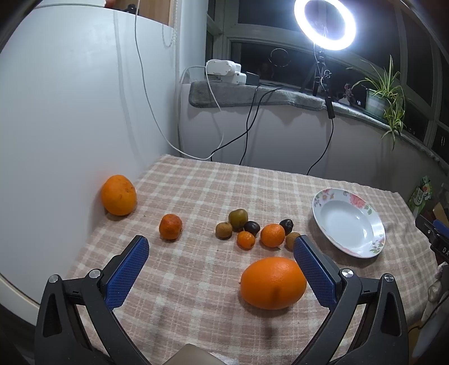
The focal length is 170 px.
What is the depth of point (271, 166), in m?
0.592
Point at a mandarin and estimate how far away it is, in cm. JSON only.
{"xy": [170, 227], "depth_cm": 23.6}
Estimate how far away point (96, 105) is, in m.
0.208
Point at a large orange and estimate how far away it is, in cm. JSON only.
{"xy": [273, 282], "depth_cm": 14.5}
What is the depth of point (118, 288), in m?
0.063
